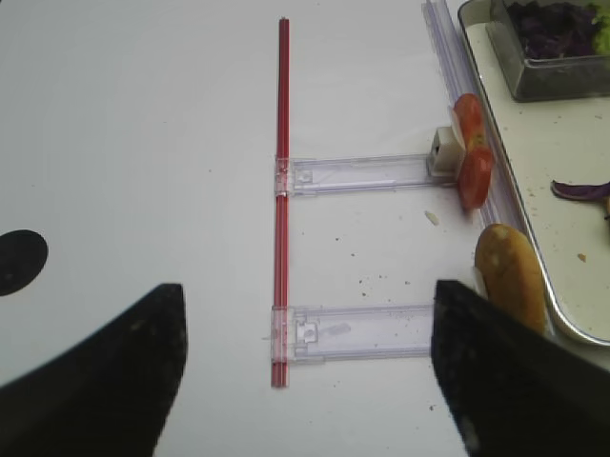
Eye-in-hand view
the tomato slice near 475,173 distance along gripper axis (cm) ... 22.3
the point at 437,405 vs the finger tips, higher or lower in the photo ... lower
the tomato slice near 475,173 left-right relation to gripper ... right
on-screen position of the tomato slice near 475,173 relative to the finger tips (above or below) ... above
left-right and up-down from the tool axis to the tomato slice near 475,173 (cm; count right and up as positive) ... [12.5, -3.2]
